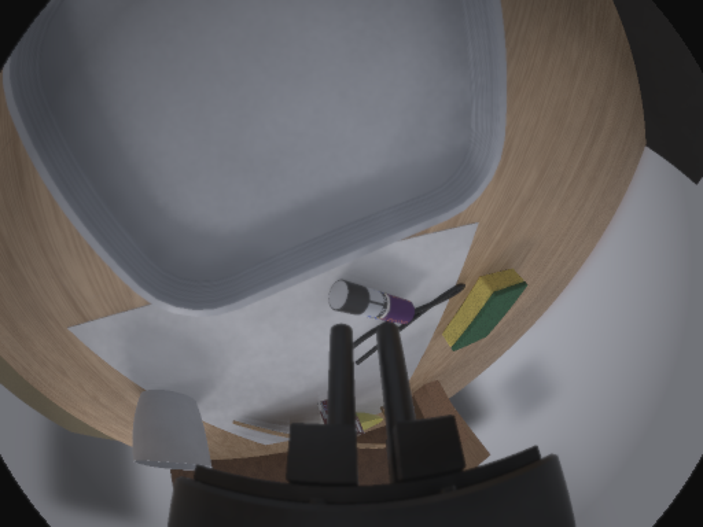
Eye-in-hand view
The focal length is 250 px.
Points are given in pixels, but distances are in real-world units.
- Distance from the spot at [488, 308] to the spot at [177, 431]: 29.8 centimeters
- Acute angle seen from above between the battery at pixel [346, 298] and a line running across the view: 39 deg
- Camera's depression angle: 43 deg
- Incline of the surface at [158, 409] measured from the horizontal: 80 deg
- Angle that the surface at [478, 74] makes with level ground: 90 deg
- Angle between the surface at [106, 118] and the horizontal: 0 deg
